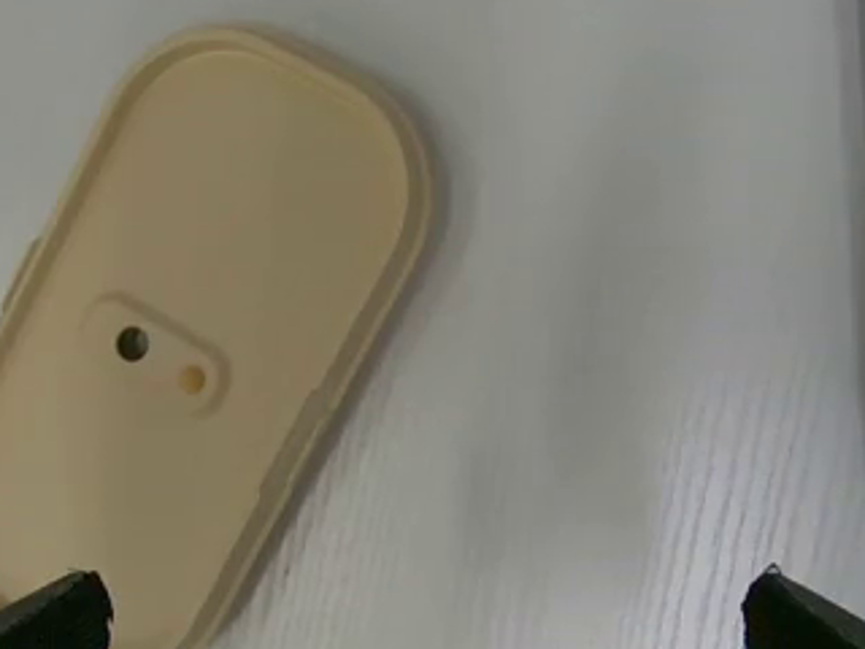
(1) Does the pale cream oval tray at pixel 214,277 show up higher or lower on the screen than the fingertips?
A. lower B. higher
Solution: B.
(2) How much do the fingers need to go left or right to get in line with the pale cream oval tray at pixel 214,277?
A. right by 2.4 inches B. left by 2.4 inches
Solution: B.
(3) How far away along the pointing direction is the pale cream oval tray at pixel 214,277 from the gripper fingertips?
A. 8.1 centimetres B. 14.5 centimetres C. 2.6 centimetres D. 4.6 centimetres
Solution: B.
